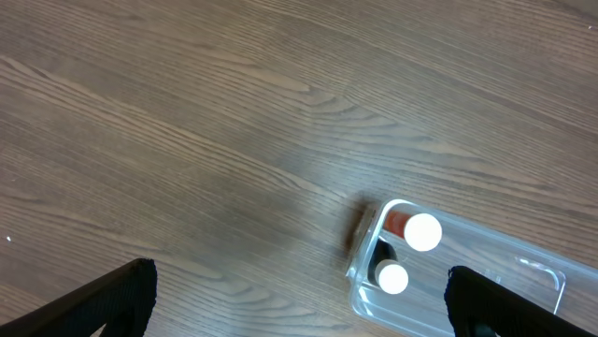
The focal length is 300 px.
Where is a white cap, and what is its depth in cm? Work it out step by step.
Position in the image: (422, 226)
Edges: (422, 213), (422, 251)
Span in the image = 251 - 213 = 38 px
Real span ≈ 3.5 cm
Depth = focal length × real span / span in the image = 300 × 3.5 / 38 = 27.6 cm
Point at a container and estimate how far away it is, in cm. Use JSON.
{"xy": [538, 274], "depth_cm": 42.3}
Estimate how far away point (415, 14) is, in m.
0.43
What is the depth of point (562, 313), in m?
0.42
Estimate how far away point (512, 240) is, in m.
0.42
